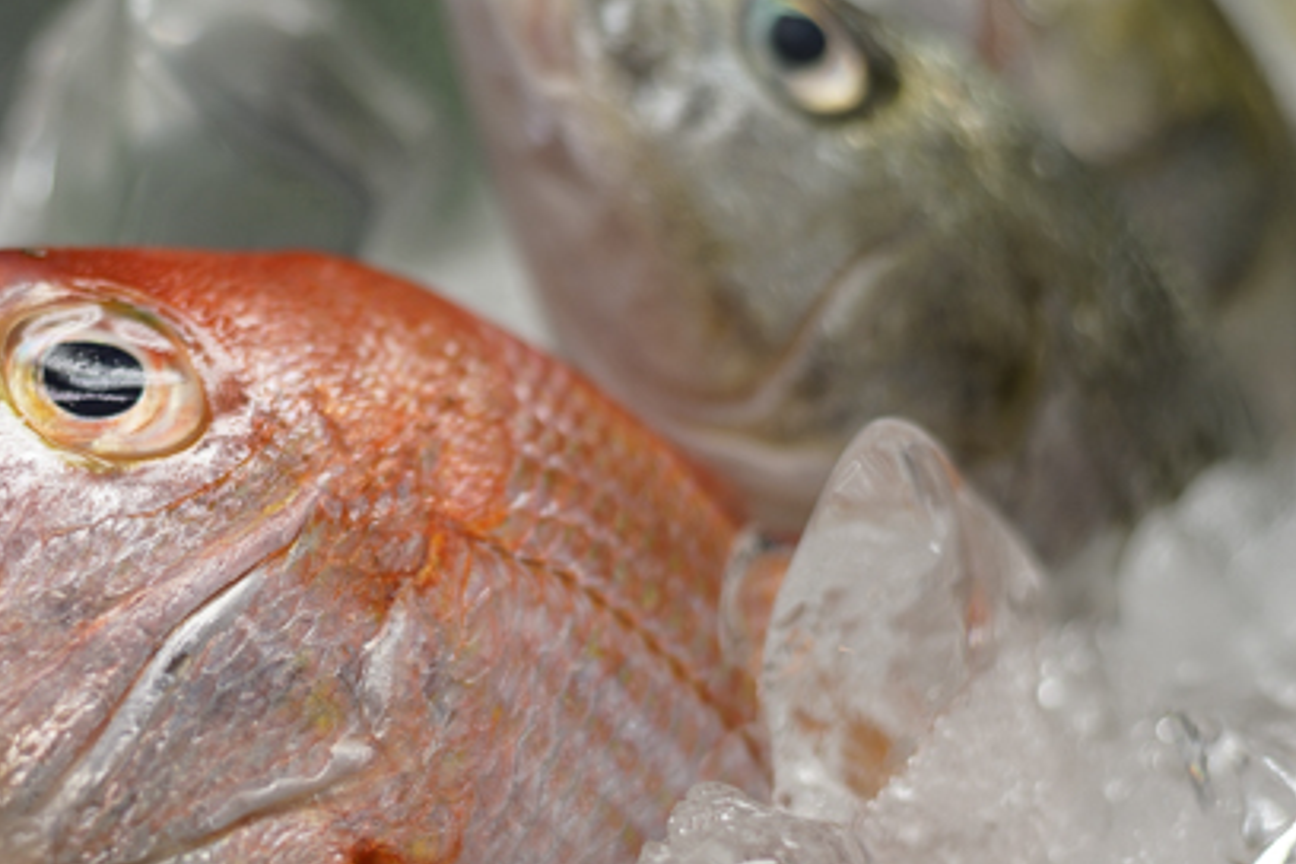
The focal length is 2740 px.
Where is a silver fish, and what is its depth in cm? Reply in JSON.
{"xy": [811, 227], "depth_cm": 27.8}
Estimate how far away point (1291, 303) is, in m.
0.343
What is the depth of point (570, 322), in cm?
28.6
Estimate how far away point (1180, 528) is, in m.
0.293
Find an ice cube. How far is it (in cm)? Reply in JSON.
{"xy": [204, 103], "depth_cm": 30.1}
